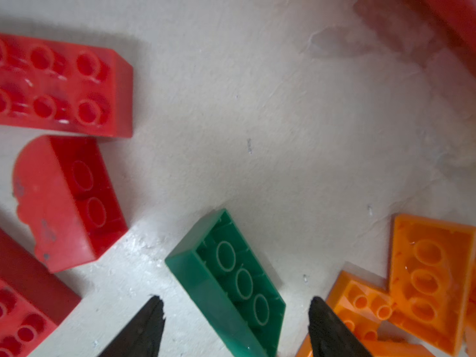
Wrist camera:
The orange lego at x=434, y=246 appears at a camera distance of 11.2 centimeters.
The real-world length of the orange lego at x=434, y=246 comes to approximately 6.4 centimeters.
